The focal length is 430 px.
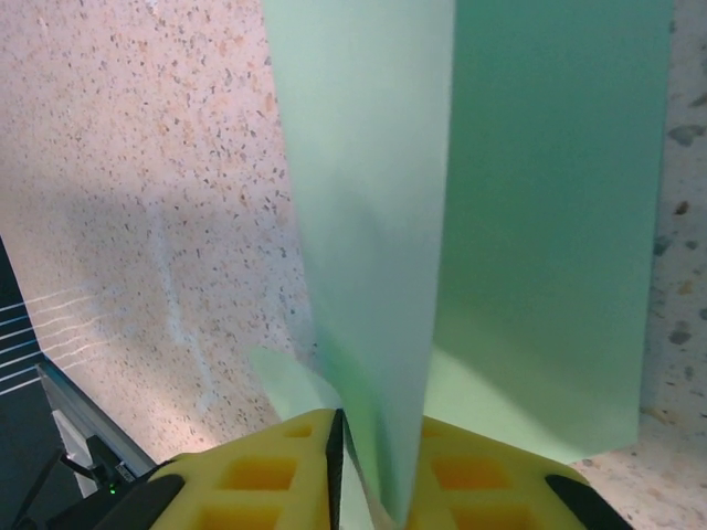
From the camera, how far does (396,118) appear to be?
9.7 cm

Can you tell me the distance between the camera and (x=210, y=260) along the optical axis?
0.593 ft

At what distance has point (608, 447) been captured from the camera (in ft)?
0.295

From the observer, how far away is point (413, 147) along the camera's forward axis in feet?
0.313

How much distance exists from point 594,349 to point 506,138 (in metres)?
0.044

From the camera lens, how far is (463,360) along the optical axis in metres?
0.100

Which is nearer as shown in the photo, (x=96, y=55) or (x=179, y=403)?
(x=96, y=55)

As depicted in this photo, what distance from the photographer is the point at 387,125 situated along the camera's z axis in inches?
3.88

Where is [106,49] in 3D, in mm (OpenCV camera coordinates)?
(-109, -97, 188)

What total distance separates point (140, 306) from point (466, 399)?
8.44 inches

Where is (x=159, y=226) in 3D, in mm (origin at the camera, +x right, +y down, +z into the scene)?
(-93, -20, 204)

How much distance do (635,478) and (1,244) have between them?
2.128 ft

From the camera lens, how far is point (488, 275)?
3.55 inches

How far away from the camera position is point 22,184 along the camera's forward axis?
0.358 metres

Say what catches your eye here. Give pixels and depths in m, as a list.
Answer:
- paper [375,221]: 0.109 m

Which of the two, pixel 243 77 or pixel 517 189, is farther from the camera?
pixel 243 77

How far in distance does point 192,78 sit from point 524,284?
13.2cm
